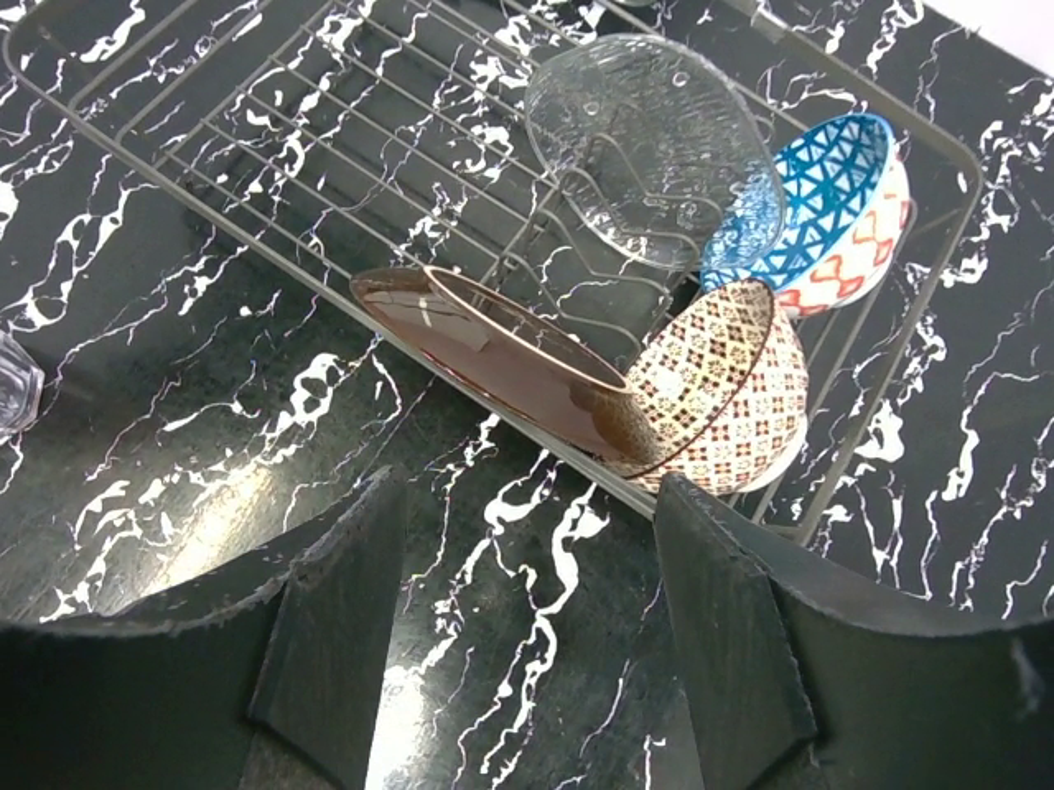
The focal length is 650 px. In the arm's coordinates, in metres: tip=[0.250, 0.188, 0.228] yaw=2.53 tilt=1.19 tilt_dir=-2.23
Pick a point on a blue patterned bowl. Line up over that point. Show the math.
Blue patterned bowl: pixel (832, 168)
Going straight down, the gripper lands at: (491, 562)
Offset right in the picture ≈ 0.182 m
Offset up in the picture ≈ 0.204 m
Picture right, in the arm's axes = (cos(yaw), sin(yaw)) = (cos(2.53), sin(2.53)) = (-0.819, 0.574)
Picture up, in the arm's axes = (-sin(yaw), cos(yaw)) = (-0.574, -0.819)
Move = offset right × picture right + offset up × picture up = 0.182 × (-0.819, 0.574) + 0.204 × (-0.574, -0.819) = (-0.266, -0.063) m
New position = tip + move = (0.250, 0.188) + (-0.266, -0.063) = (-0.016, 0.125) m
Distance to move = √((-0.266)² + (-0.063)²) = 0.273 m
Lined up before moving (within 0.02 m)? 0.273 ≥ 0.02, so no
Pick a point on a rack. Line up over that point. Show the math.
Rack: pixel (346, 135)
Going straight down, the gripper lands at: (491, 562)
Offset right in the picture ≈ -0.097 m
Offset up in the picture ≈ 0.265 m
Picture right, in the arm's axes = (cos(yaw), sin(yaw)) = (cos(2.53), sin(2.53)) = (-0.819, 0.574)
Picture up, in the arm's axes = (-sin(yaw), cos(yaw)) = (-0.574, -0.819)
Move = offset right × picture right + offset up × picture up = -0.097 × (-0.819, 0.574) + 0.265 × (-0.574, -0.819) = (-0.073, -0.273) m
New position = tip + move = (0.250, 0.188) + (-0.073, -0.273) = (0.177, -0.085) m
Distance to move = √((-0.073)² + (-0.273)²) = 0.283 m
Lined up before moving (within 0.02 m)? 0.283 ≥ 0.02, so no
